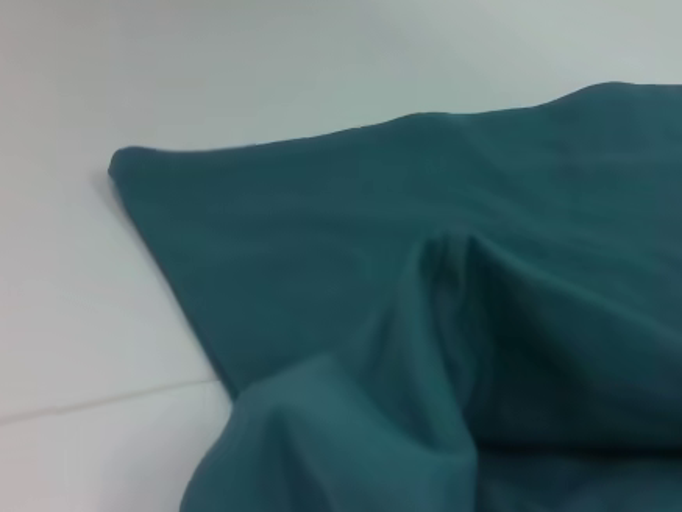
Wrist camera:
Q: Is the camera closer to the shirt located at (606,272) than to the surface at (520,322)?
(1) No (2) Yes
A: (1)
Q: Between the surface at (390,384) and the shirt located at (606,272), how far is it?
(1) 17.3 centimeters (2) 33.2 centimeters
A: (1)
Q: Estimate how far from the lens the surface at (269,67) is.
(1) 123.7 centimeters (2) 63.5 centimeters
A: (2)
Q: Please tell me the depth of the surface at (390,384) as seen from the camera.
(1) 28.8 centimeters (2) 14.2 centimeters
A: (1)
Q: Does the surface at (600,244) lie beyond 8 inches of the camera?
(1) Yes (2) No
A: (1)
